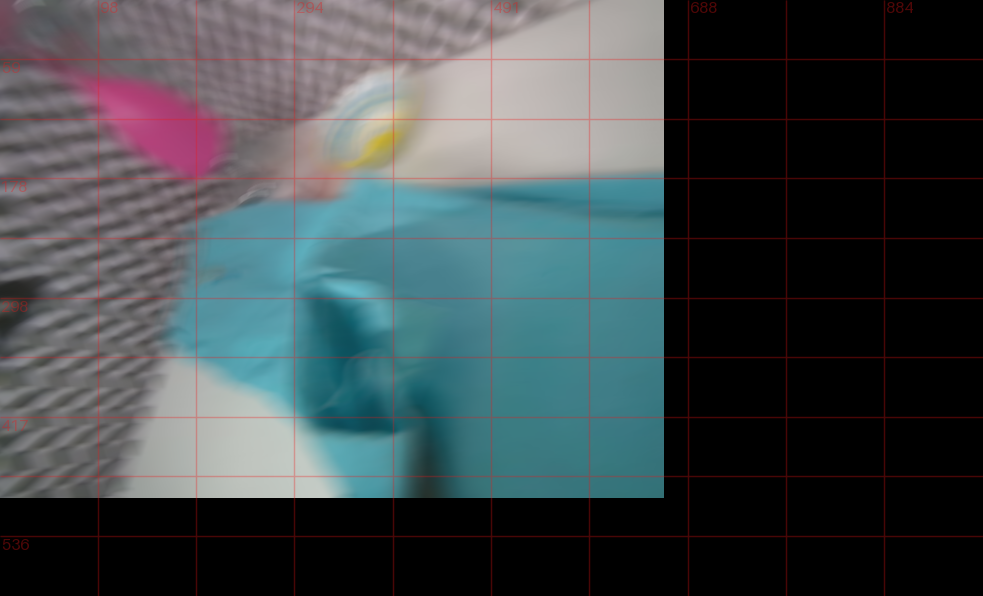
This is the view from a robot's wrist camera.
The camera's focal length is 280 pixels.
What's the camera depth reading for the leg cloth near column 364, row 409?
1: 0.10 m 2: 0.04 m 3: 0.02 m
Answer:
1
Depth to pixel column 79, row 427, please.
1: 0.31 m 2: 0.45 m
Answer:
2
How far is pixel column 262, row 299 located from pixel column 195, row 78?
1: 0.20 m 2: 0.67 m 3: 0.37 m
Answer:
3
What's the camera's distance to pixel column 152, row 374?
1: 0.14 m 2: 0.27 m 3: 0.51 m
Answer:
3
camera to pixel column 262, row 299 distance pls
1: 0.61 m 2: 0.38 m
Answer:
2
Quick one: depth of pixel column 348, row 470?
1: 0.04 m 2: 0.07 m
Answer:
2
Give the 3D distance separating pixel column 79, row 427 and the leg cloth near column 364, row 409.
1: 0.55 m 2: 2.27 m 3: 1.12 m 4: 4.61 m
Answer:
1
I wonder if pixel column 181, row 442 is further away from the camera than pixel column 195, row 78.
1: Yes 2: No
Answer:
2
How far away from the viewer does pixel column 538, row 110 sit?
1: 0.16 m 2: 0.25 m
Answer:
2
